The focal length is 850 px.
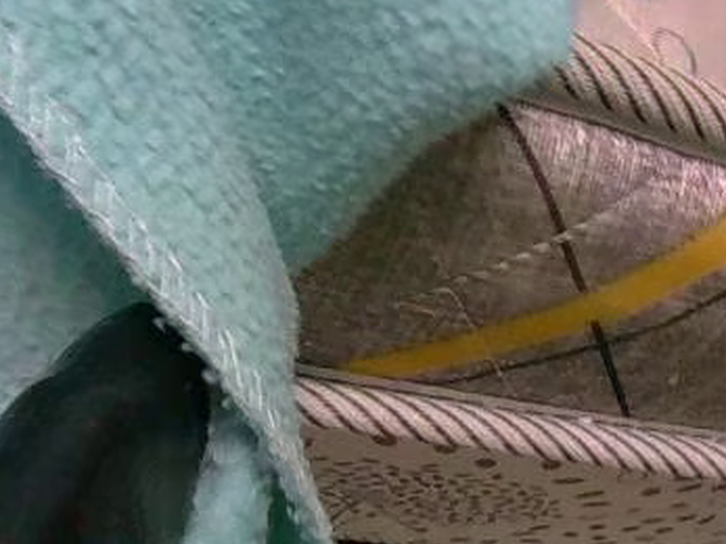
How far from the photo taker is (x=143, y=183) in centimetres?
7.8

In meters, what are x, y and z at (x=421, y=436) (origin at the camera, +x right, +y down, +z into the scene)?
(0.011, 0.031, 0.157)

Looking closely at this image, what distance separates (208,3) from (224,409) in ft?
0.14

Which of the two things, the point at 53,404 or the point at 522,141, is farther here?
the point at 522,141

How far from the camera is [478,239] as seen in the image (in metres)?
0.13

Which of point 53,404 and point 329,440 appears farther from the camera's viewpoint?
point 329,440

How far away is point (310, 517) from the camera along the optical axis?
0.09m

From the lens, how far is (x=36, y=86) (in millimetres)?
72

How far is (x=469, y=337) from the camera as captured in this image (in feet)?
0.48

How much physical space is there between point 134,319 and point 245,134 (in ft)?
0.09

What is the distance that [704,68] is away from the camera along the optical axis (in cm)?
14.5

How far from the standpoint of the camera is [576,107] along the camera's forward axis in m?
0.12

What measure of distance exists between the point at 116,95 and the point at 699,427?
139 millimetres

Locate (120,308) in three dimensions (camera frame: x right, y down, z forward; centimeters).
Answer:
(-2.5, 0.4, 9.0)

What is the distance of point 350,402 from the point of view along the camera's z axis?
0.15m

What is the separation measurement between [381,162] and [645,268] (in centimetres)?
5.7

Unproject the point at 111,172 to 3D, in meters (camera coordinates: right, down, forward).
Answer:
(-0.022, -0.009, 0.076)

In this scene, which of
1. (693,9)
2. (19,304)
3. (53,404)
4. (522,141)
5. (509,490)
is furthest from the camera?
(509,490)

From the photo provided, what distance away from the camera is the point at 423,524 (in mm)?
233

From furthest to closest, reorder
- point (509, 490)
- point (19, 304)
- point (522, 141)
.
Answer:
point (509, 490)
point (522, 141)
point (19, 304)

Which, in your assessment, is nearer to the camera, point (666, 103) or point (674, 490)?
point (666, 103)

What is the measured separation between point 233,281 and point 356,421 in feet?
0.24

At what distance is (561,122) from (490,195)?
0.01 meters
